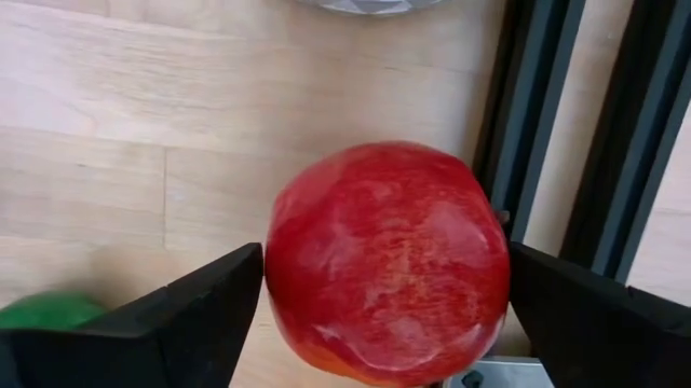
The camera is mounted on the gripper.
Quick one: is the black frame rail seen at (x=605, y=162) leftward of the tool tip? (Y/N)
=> N
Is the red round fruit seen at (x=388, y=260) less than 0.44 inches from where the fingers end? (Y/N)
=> N
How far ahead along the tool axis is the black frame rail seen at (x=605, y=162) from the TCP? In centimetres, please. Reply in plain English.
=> Moving straight along its axis, the tool tip reaches the level of the black frame rail seen at (x=605, y=162) after 5.1 centimetres.
